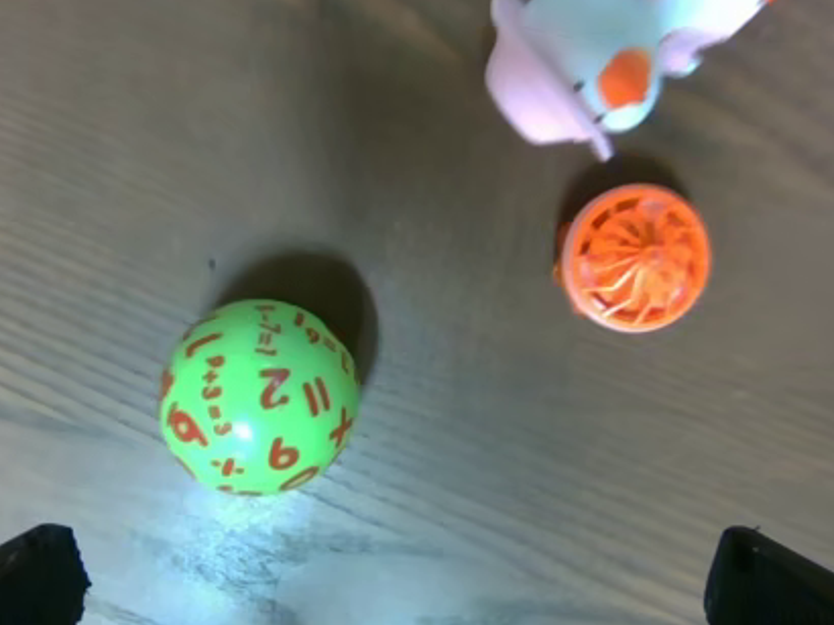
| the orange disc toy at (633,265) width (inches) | 2.1 |
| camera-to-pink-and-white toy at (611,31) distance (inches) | 7.9 |
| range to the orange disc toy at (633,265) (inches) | 9.0 |
